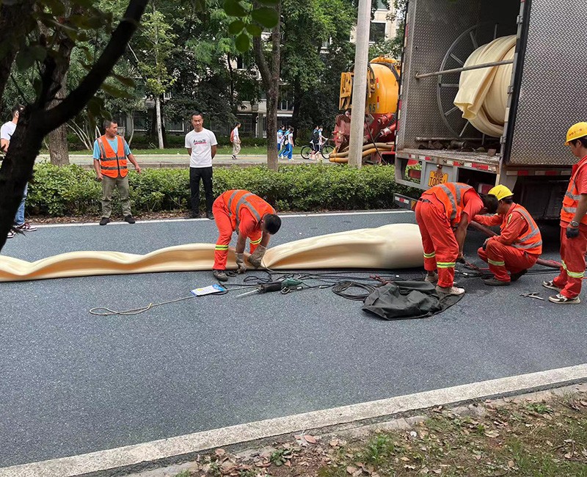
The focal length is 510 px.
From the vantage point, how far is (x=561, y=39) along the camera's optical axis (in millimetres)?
5926

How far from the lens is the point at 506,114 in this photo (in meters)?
5.98

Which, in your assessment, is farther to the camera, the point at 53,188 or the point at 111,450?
the point at 53,188

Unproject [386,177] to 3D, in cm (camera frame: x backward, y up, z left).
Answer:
(-1007, 121, -184)

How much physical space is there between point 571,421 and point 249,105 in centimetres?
3841

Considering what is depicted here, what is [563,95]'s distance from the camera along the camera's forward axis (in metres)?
6.11

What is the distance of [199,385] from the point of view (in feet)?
11.5

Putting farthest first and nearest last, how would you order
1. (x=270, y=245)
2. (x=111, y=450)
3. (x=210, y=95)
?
(x=210, y=95)
(x=270, y=245)
(x=111, y=450)

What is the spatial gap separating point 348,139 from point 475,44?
26.9 feet

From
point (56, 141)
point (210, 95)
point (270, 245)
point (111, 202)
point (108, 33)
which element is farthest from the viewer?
point (210, 95)

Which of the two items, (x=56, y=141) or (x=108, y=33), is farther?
(x=56, y=141)

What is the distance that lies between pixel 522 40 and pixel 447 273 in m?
2.86

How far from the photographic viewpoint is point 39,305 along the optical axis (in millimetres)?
4812

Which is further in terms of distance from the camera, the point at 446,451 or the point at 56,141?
the point at 56,141

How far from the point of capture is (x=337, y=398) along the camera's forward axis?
3383 millimetres

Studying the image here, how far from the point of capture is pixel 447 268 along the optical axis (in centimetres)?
514

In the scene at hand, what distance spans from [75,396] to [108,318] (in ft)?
4.35

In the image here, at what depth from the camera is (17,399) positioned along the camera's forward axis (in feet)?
10.7

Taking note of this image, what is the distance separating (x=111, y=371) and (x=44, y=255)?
127 inches

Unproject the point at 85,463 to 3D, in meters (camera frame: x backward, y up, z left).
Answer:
(-2.66, -1.17, 1.09)

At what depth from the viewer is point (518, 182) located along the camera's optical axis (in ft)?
21.2

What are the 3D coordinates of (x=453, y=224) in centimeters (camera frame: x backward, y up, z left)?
(-527, 14, -165)

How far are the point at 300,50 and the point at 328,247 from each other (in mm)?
25657
